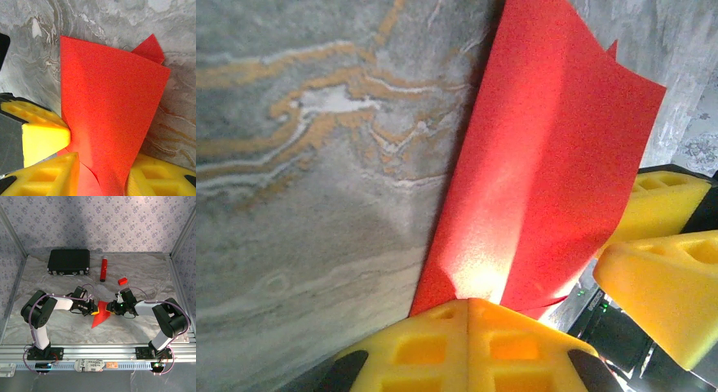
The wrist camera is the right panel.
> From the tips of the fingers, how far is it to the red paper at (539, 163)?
49 millimetres.
